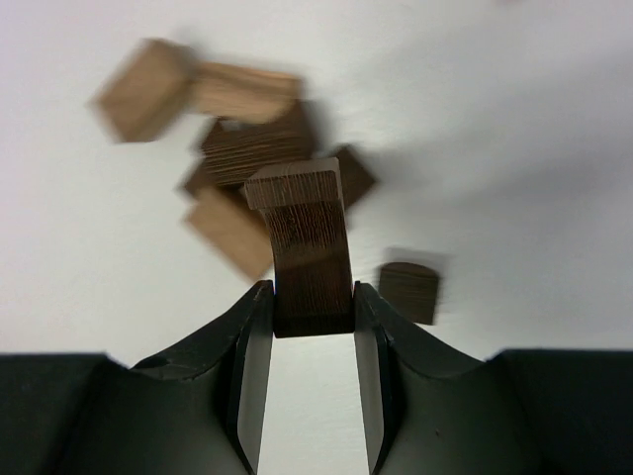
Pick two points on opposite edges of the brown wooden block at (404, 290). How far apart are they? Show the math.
Actual size ~ 3.2 cm
Edge pixels: (379, 287), (437, 296)
Size in pixels = sqrt((437 - 379)**2 + (296 - 287)**2) = 59 px
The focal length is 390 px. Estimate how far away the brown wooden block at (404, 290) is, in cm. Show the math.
Depth = focal length * actual size / size in pixels = 390 * 3.2 / 59 = 21.2 cm
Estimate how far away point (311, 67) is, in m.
0.222
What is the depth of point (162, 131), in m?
0.255
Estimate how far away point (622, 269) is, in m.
0.197
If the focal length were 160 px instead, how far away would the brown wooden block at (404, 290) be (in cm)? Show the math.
Depth = focal length * actual size / size in pixels = 160 * 3.2 / 59 = 8.7 cm
